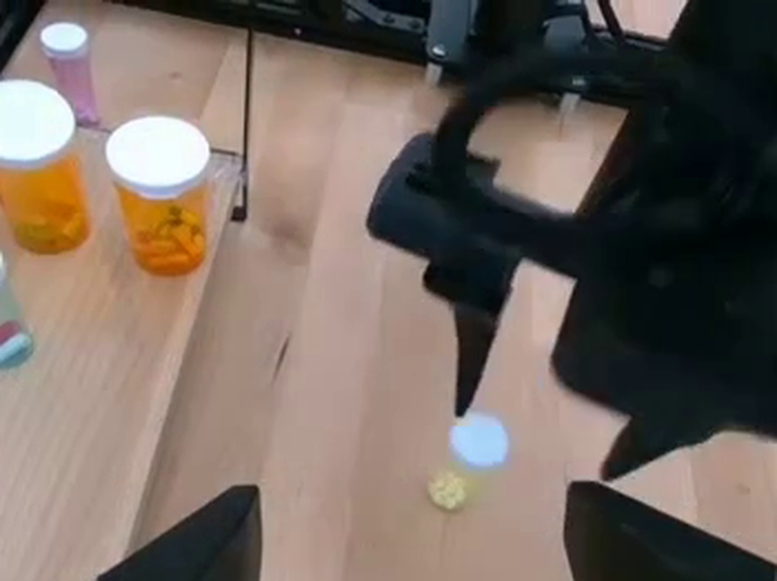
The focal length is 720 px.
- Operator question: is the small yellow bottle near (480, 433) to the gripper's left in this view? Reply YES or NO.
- NO
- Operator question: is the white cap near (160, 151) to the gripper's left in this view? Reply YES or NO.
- YES
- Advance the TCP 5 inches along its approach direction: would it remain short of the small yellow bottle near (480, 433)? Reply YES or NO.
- YES
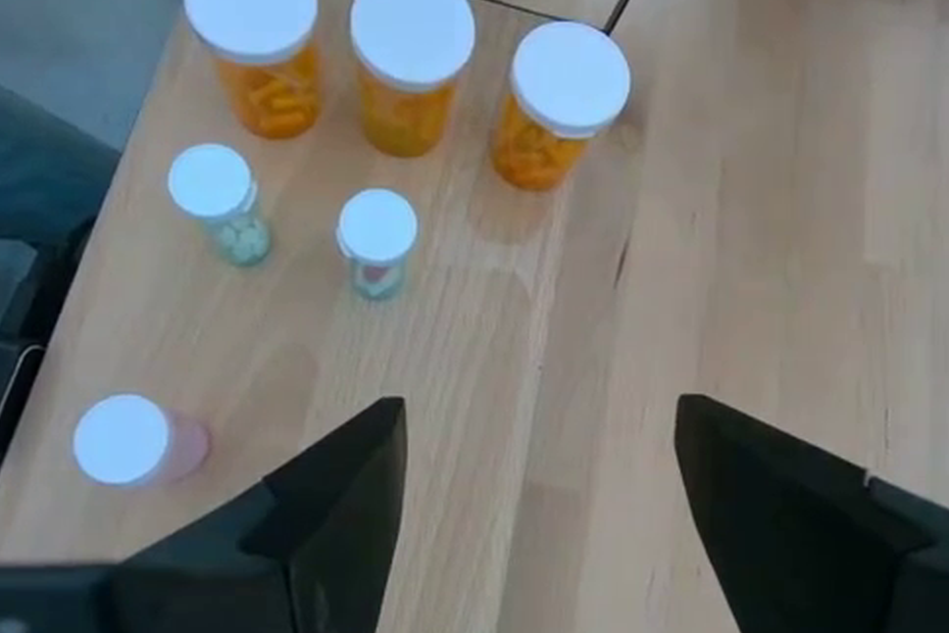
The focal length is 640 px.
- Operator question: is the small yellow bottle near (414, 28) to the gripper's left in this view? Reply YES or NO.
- YES
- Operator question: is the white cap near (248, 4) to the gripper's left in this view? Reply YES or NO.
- YES
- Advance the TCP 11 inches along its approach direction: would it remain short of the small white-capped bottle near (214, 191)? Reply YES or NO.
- NO
